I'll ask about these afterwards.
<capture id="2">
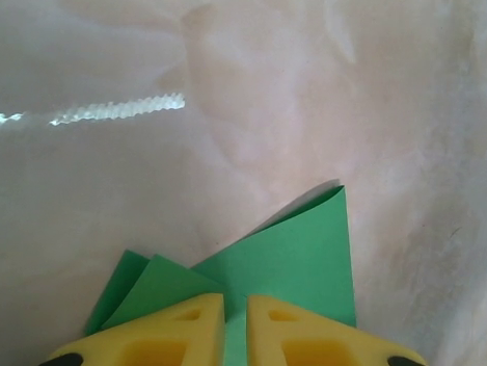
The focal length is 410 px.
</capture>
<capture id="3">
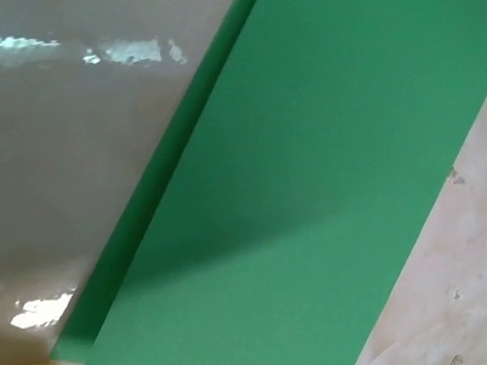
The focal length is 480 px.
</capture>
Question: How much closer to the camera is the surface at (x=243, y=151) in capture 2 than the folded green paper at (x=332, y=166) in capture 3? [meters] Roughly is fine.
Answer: 0.03m

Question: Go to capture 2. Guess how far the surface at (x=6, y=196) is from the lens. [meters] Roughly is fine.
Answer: 0.06m

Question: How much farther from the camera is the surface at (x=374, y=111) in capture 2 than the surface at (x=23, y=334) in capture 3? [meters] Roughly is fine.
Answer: 0.04m

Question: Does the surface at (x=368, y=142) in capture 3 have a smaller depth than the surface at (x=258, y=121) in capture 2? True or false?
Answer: false

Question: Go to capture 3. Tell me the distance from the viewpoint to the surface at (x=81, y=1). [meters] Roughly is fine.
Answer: 0.08m

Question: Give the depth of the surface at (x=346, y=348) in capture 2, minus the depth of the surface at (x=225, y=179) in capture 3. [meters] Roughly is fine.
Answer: -0.04m

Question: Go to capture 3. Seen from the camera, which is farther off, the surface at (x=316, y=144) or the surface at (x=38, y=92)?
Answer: the surface at (x=316, y=144)

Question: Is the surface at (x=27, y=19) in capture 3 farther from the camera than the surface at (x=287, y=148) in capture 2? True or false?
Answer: false

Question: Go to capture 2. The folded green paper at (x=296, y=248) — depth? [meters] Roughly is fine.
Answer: 0.11m

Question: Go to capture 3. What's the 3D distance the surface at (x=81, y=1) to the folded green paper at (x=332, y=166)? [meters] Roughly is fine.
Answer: 0.07m

